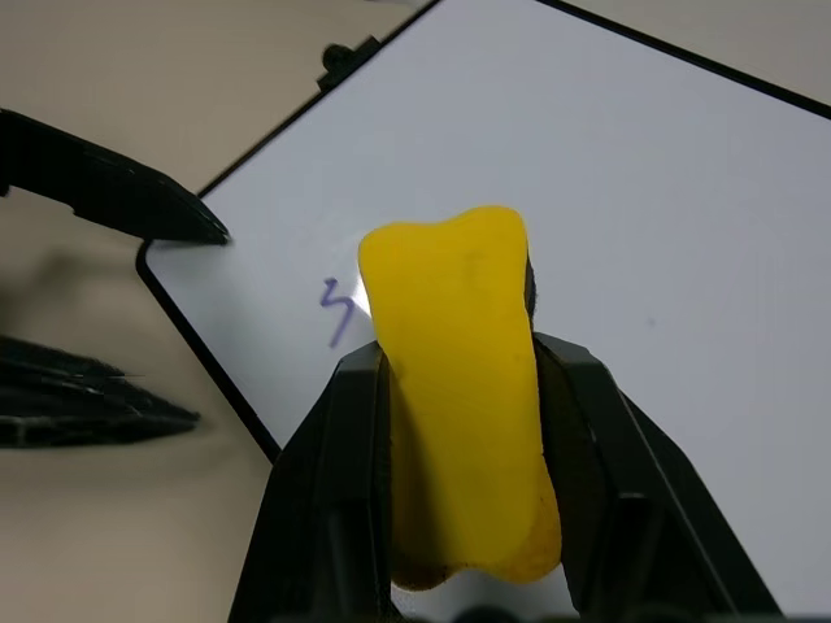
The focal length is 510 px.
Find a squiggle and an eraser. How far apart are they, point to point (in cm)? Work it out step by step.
Squiggle: at (348, 313), depth ~ 16.0 cm
Eraser: at (455, 391), depth ~ 8.7 cm
Difference in the image plane ~ 2.9 cm
Depth difference = 16.0 - 8.7 = 7.3 cm
Straight-line distance = sqrt(difference in the image plane**2 + depth difference**2) = sqrt(2.9**2 + 7.3**2) = 7.9 cm
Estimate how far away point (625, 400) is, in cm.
7.2
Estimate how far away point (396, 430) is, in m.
0.087
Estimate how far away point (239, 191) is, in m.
0.192
